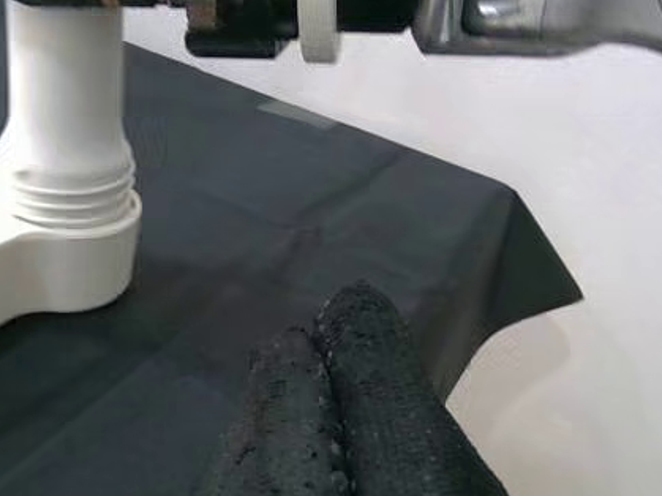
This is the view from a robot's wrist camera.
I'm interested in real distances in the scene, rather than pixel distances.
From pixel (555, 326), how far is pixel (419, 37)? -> 44.4 cm
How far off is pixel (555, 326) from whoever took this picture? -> 58.2 cm
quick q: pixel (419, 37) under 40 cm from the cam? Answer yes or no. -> Yes
